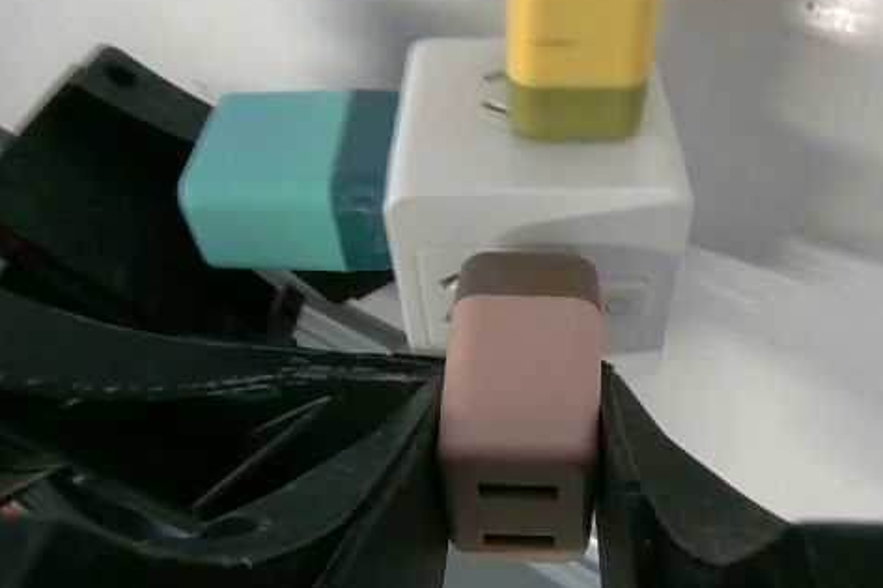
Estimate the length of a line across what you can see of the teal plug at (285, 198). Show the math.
Actual span: about 4.1 cm
Edges: (283, 268), (289, 92)
Apparent span = sqrt((289 - 283)^2 + (268 - 92)^2) = 176 px
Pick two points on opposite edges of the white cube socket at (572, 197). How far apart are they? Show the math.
Actual span: about 5.6 cm
Edges: (387, 196), (691, 199)
Apparent span = sqrt((691 - 387)^2 + (199 - 196)^2) = 304 px
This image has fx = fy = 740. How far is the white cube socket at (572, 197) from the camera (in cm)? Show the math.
Depth = focal length * actual span / apparent span = 740 * 5.6 / 304 = 13.6 cm
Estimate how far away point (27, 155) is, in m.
0.181
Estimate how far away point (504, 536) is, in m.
0.127
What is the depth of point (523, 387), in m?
0.120
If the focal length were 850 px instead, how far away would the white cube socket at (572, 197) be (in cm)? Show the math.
Depth = focal length * actual span / apparent span = 850 * 5.6 / 304 = 15.7 cm
